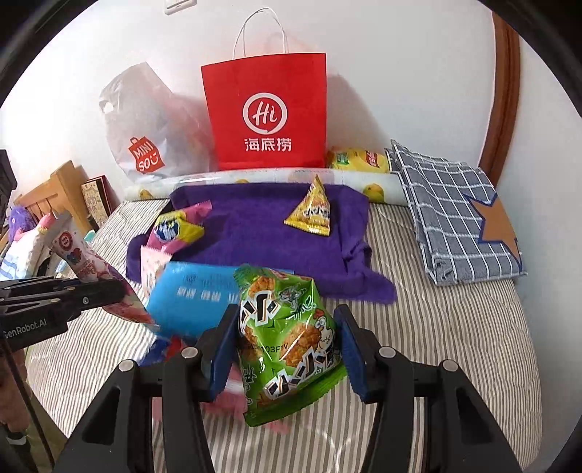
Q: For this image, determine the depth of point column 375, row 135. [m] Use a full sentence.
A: The depth of point column 375, row 135 is 0.455 meters.
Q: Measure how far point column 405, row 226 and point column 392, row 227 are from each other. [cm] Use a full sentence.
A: The distance separating point column 405, row 226 and point column 392, row 227 is roughly 3.0 centimeters.
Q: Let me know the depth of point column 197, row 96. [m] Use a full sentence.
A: Point column 197, row 96 sits 0.423 meters from the camera.
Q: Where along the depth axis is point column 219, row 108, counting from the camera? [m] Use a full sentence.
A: The depth of point column 219, row 108 is 0.350 meters.
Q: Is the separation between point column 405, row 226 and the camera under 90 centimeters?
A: Yes.
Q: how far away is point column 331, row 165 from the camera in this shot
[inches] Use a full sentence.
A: Measured from the camera, point column 331, row 165 is 16.9 inches away.
